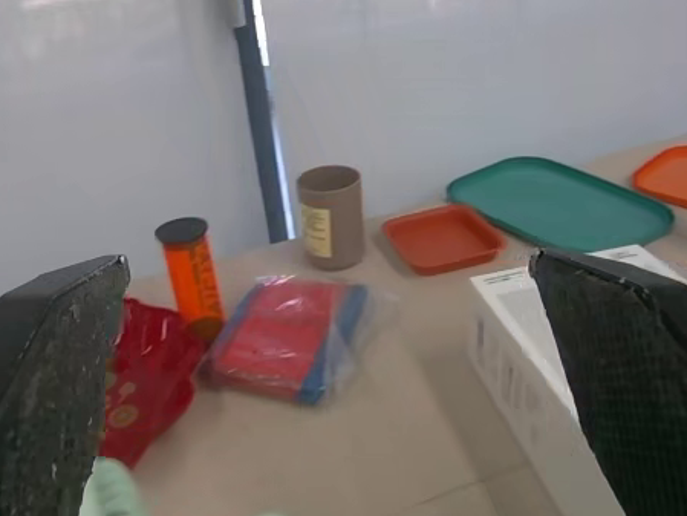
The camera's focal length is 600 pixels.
<question>Which is nearest the camera out of the orange bottle located at column 188, row 270 and the brown cup located at column 331, row 215?</question>
<answer>orange bottle</answer>
<question>Which is nearest the camera out of pixel column 640, row 486 and pixel column 374, row 348?</question>
<answer>pixel column 640, row 486</answer>
<question>Which is nearest the camera out of pixel column 395, row 501 and pixel column 104, row 14?</question>
<answer>pixel column 395, row 501</answer>
<question>Which is nearest the camera out of pixel column 306, row 285 and pixel column 254, row 37?</question>
<answer>pixel column 306, row 285</answer>
<question>Calculate the distance from pixel column 104, row 14 to the brown cup located at column 331, row 215. [m] Leave out the unit.</question>
<answer>0.428</answer>
<question>Are the camera and pixel column 502, row 221 less than 1.3 metres apart? Write 1 for yes and 0 for no.</question>
<answer>1</answer>
